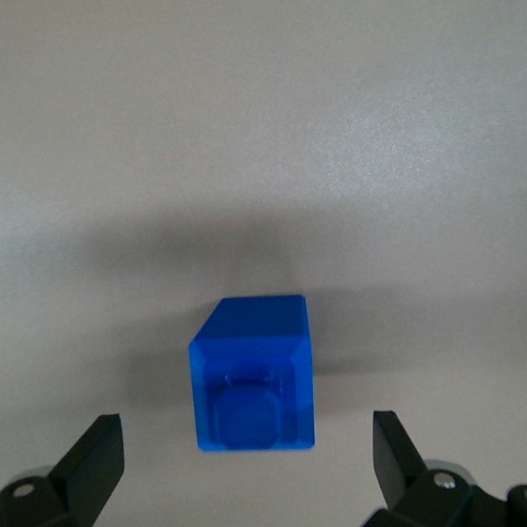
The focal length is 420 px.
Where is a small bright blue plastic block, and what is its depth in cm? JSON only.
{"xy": [249, 350], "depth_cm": 15.7}
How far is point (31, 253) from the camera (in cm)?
22.5
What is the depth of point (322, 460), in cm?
23.5
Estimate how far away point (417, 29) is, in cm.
20.1
